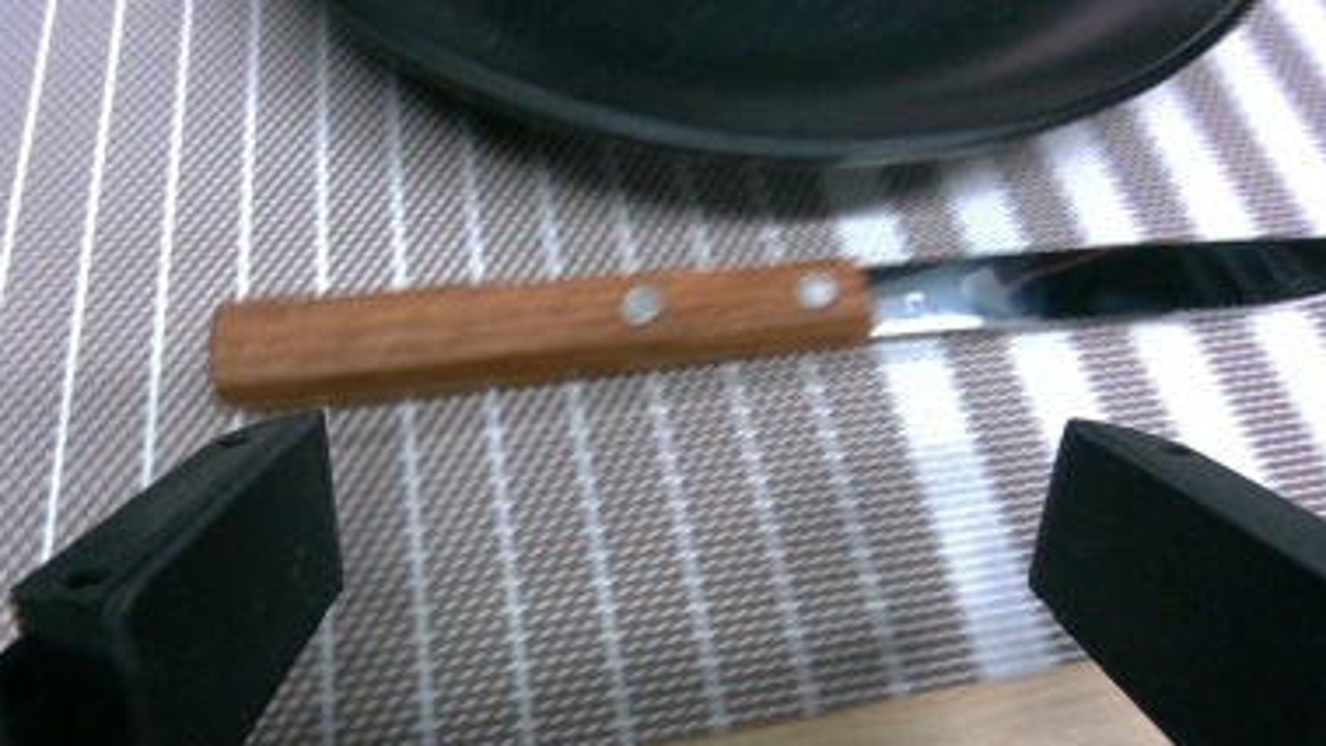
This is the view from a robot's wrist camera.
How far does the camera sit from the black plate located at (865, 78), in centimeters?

13.2cm

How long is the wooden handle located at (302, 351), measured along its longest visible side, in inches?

3.8in

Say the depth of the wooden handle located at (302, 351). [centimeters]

10.6cm

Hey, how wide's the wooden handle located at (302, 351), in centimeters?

1.5cm

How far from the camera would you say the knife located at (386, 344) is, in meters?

0.108m

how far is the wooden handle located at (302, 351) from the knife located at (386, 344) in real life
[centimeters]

1.2cm

